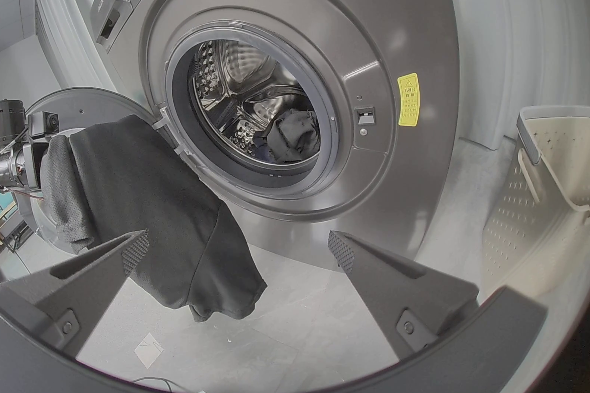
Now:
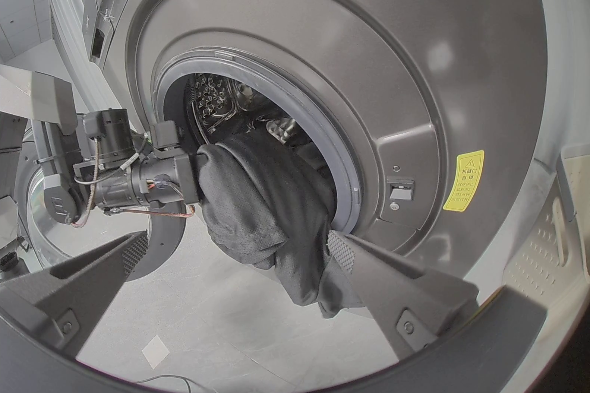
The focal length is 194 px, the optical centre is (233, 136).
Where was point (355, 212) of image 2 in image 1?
[334, 140]
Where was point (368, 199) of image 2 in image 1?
[343, 128]
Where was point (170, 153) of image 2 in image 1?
moved
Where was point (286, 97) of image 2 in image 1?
[280, 51]
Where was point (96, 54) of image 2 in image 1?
[105, 35]
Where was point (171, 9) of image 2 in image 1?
out of view
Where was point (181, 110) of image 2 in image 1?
[185, 83]
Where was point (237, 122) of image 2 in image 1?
[227, 103]
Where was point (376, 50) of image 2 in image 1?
[335, 15]
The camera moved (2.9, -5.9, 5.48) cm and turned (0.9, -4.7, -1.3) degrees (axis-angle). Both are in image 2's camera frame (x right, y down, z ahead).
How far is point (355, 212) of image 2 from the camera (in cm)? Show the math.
In image 1: (334, 140)
Lens distortion: too large to triangulate
Depth ≈ 16.1 cm
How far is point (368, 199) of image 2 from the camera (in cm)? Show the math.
In image 1: (343, 128)
Lens distortion: too large to triangulate
Depth ≈ 14.8 cm
